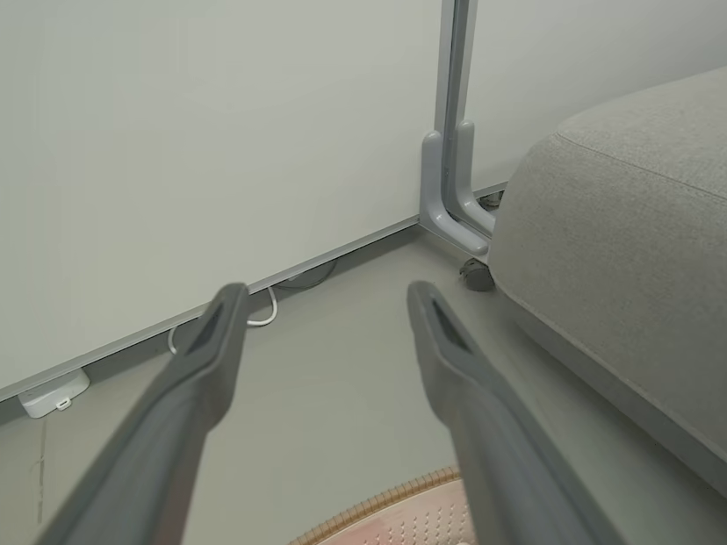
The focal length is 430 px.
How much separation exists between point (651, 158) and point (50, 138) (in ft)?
2.07

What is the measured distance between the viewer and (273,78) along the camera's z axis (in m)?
0.55

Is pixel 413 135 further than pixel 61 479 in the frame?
Yes

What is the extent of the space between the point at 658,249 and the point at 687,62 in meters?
1.05

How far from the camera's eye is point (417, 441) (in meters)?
0.57

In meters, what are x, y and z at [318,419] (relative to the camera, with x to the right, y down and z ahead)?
(-0.063, 0.205, 0.603)

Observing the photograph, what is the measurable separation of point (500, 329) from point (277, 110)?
0.49 m

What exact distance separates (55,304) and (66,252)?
82 millimetres

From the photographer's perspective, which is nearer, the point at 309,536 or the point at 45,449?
the point at 309,536

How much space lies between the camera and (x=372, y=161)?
718mm

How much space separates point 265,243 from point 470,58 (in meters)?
0.46

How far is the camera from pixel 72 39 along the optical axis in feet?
1.36

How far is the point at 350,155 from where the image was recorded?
687 millimetres

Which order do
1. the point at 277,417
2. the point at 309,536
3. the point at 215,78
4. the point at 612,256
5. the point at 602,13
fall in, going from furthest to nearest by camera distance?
1. the point at 602,13
2. the point at 277,417
3. the point at 215,78
4. the point at 612,256
5. the point at 309,536

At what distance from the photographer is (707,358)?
39.7cm

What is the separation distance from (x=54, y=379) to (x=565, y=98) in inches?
42.57

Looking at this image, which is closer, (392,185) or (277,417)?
(277,417)

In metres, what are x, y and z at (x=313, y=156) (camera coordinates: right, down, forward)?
(-0.076, -0.178, 0.651)

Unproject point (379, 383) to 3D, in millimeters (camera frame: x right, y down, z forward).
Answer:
(25, 166, 647)

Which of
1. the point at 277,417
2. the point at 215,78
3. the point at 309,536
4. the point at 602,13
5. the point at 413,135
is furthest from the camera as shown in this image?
the point at 602,13

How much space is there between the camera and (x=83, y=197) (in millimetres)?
498

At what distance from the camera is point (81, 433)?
23.30 inches

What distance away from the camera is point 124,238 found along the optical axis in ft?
1.81
